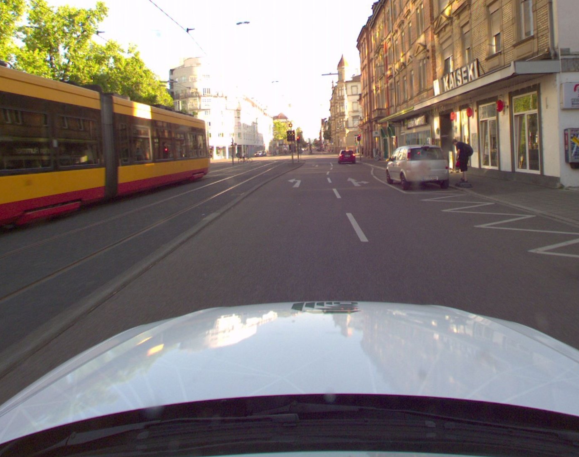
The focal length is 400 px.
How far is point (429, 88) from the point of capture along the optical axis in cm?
2356

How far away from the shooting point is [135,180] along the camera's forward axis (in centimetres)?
1370

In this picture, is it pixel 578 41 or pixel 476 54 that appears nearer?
pixel 578 41

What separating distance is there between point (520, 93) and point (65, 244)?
14450mm

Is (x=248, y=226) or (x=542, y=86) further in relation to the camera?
(x=542, y=86)

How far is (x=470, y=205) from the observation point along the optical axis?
10.3 metres

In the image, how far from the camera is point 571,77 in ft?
37.0

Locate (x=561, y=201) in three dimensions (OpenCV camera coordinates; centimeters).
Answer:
(686, -64, 974)

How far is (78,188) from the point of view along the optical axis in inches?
411

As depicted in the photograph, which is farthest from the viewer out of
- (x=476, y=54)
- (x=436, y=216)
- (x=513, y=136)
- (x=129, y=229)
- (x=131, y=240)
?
(x=476, y=54)

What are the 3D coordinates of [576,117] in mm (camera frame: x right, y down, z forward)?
(8913, -3305, 11502)

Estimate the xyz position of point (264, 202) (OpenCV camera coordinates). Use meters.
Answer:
(-0.66, -0.78, 11.89)

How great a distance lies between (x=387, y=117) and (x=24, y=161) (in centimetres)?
2776

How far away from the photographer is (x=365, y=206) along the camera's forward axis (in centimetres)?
1052

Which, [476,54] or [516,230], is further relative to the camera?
[476,54]

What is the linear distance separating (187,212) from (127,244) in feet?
10.5

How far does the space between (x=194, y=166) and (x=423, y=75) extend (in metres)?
16.0

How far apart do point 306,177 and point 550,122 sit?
12.6 metres

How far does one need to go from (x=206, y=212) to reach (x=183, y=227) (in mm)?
2037

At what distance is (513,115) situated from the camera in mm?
14137

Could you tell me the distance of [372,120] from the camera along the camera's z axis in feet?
136

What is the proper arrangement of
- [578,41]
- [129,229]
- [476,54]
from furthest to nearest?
[476,54]
[578,41]
[129,229]

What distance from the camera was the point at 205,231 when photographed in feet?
26.0
